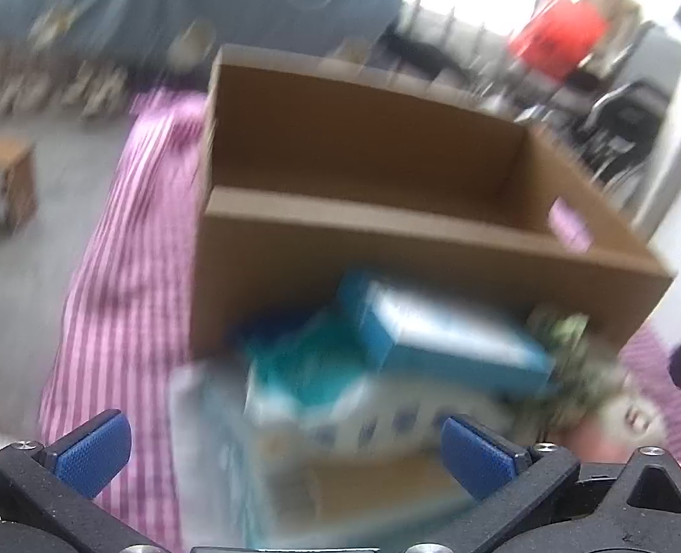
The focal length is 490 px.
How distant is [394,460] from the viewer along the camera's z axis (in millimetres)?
221

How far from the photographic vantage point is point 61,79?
5.213ft

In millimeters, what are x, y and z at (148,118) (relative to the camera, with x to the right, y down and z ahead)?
(-207, -178, 489)

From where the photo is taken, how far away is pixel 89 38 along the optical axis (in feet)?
4.972

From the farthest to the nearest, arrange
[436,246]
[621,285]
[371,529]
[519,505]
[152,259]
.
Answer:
[152,259]
[621,285]
[436,246]
[371,529]
[519,505]

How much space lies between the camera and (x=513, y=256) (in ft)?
0.817

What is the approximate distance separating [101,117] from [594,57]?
171.0cm

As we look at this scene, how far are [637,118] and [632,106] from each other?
0.117 feet

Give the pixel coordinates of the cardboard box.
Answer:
(415, 258)

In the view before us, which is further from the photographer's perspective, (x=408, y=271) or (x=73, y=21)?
(x=73, y=21)

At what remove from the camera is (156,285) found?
30.7 centimetres

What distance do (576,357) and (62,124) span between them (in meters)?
1.697

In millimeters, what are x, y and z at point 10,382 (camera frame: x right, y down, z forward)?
(-571, 180, 693)

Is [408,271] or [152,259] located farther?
[152,259]

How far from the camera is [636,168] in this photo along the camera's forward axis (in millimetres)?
1143

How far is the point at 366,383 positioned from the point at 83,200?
1176 mm

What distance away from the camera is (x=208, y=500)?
208mm

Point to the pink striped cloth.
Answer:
(117, 278)

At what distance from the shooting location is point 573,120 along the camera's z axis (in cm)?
113.8
